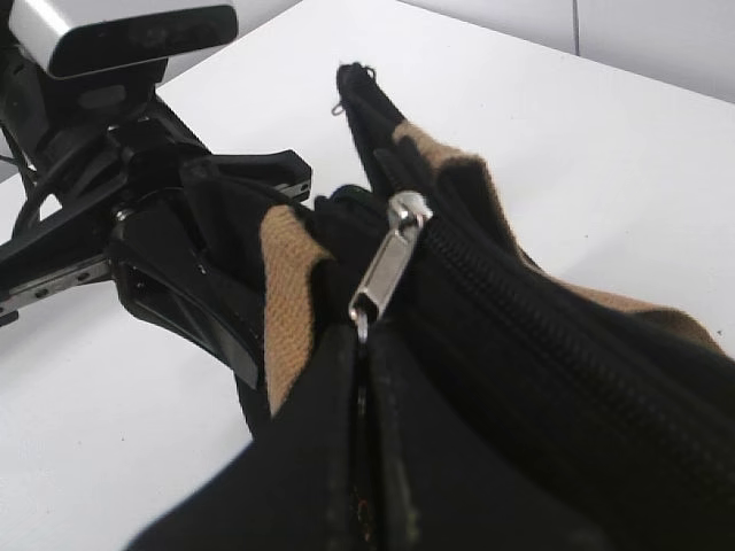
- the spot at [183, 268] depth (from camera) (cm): 19
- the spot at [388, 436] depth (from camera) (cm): 8
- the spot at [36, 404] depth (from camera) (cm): 39
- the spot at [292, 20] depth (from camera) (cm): 69
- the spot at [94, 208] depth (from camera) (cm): 21
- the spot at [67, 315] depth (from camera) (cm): 45
